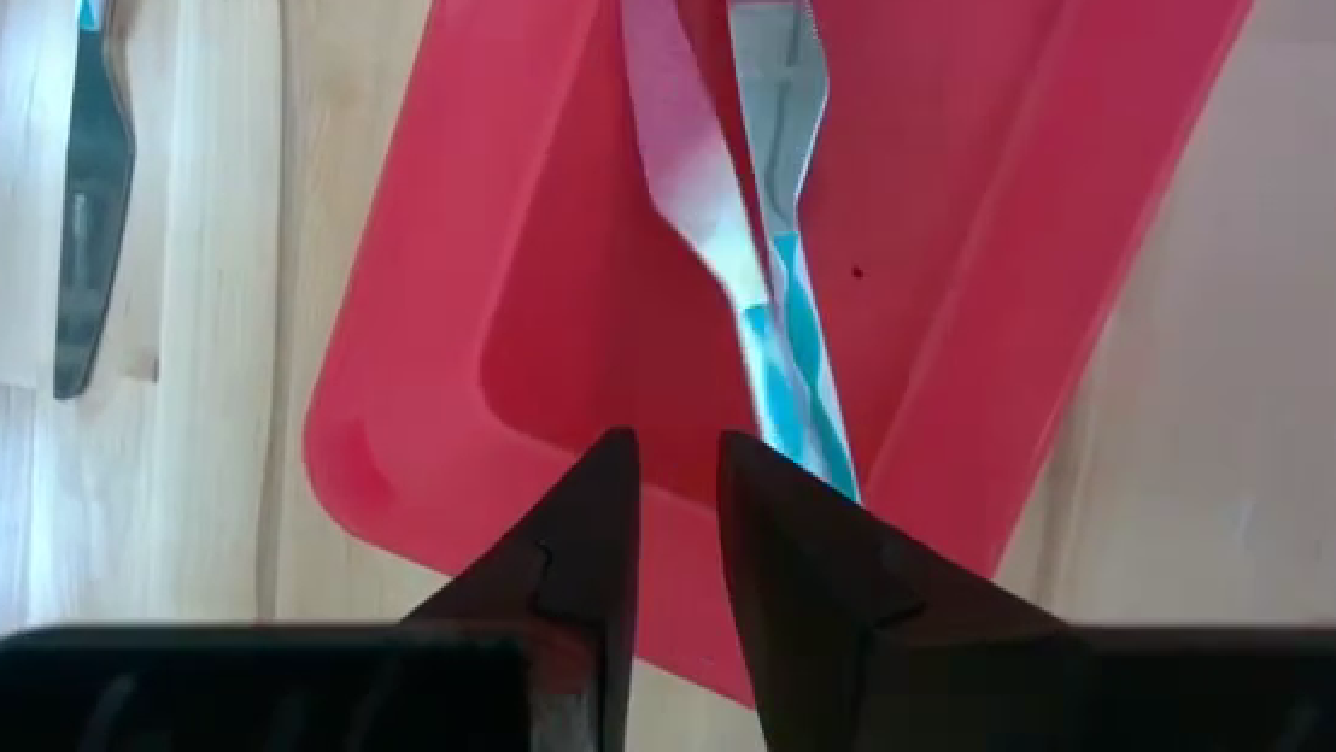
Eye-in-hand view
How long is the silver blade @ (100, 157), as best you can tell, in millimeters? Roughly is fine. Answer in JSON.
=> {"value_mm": 99}
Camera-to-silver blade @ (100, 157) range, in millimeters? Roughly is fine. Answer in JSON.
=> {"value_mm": 227}
